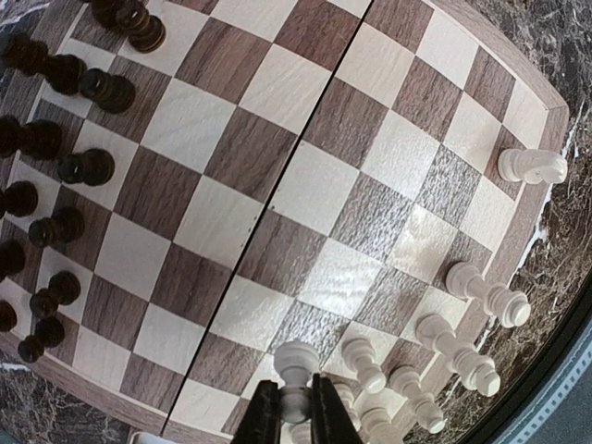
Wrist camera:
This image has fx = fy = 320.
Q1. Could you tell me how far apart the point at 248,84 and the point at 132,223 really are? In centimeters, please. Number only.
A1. 7

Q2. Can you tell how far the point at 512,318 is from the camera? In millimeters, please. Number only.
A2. 99

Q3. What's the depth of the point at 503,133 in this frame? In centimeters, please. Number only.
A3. 13

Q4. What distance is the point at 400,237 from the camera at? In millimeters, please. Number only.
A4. 137

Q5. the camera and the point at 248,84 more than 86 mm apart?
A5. yes

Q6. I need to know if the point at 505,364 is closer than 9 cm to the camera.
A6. no

